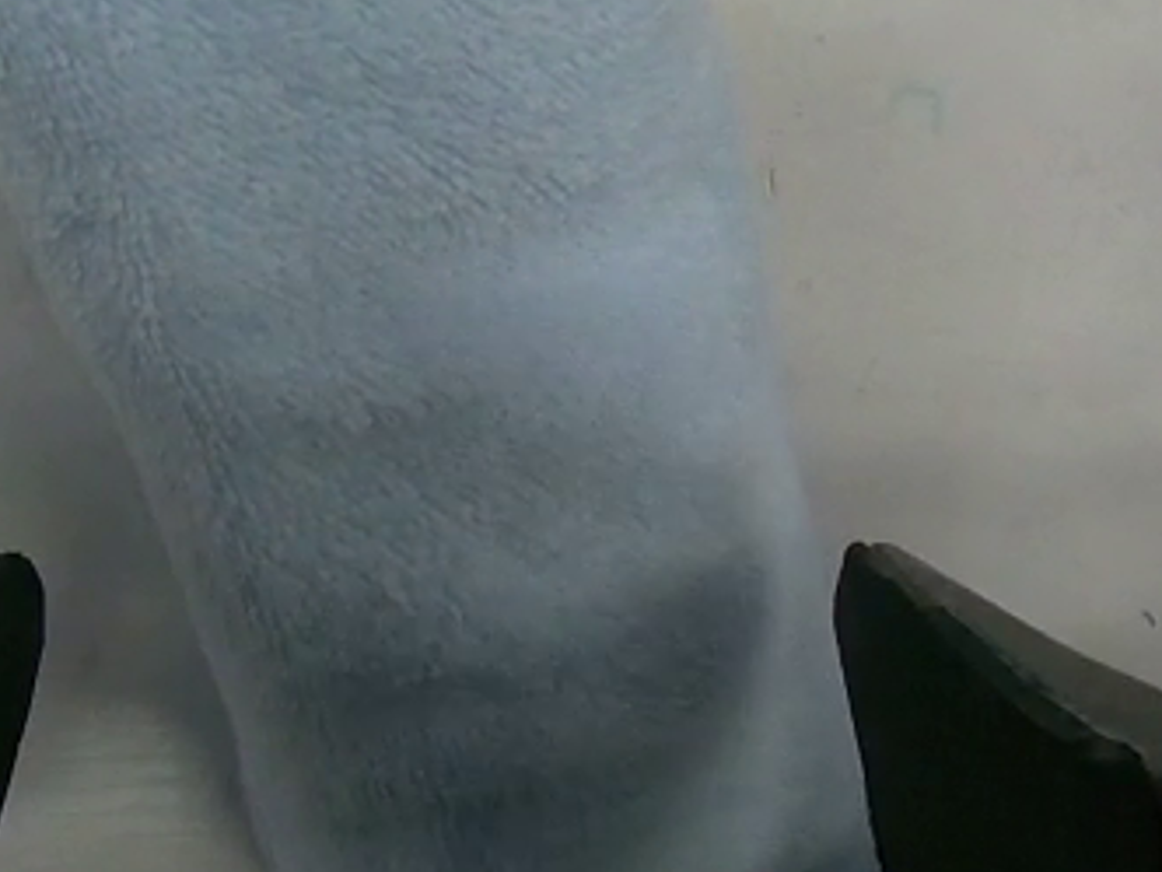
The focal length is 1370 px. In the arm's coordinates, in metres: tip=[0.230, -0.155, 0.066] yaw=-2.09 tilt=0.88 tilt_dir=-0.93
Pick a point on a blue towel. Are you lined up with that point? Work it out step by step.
Blue towel: at (358, 92)
Going straight down, the gripper lands at: (441, 572)
Error right in the picture ≈ -0.015 m
Error up in the picture ≈ 0.049 m
Picture right, in the arm's axes = (cos(yaw), sin(yaw)) = (cos(-2.09), sin(-2.09)) = (-0.496, -0.868)
Picture up, in the arm's axes = (-sin(yaw), cos(yaw)) = (0.868, -0.496)
Move = error right * picture right + error up * picture up = -0.015 * (-0.496, -0.868) + 0.049 * (0.868, -0.496) = (0.050, -0.011) m
Goal = tip + move = (0.230, -0.155) + (0.050, -0.011) = (0.280, -0.166) m
Length of the move = sqrt(0.050^2 + (-0.011)^2) = 0.051 m
Lined up (within 0.02 m)? 0.051 >= 0.02, so no
